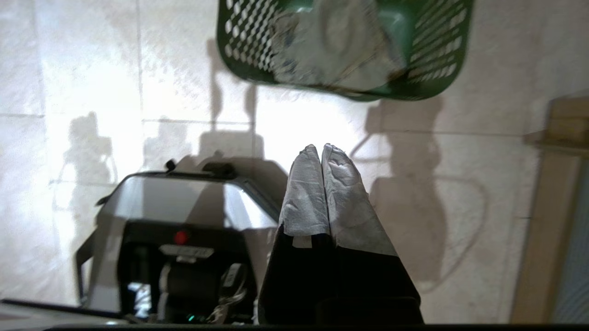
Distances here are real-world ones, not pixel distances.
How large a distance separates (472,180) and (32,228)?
1.419 meters

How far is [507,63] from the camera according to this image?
707 mm

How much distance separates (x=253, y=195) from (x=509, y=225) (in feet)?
2.191

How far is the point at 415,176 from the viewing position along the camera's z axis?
78.1 cm

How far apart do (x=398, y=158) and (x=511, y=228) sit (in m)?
0.344

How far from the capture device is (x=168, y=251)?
683mm

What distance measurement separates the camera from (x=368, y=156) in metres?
0.789

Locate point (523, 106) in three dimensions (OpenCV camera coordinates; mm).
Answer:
(547, -144, 719)

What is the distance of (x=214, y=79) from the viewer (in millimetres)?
820

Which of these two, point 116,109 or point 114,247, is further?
point 116,109

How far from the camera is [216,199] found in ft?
1.956

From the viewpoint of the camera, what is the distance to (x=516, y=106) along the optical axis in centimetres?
72.1

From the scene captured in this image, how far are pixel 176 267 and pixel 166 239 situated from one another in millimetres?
114

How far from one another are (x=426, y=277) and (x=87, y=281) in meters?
0.914

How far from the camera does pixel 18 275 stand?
1.106 meters

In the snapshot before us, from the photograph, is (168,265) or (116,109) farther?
(116,109)

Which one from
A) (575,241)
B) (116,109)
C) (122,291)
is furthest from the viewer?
(116,109)

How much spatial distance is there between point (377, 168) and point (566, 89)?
471 mm

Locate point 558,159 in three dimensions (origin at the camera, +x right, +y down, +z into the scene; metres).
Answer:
(0.605, -0.014, 0.687)

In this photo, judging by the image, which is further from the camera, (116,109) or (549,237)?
(116,109)

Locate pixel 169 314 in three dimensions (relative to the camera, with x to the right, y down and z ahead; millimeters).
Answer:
(-321, 374, 749)

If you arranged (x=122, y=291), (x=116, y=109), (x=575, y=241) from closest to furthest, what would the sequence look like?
(x=575, y=241), (x=122, y=291), (x=116, y=109)

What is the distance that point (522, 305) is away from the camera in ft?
2.548
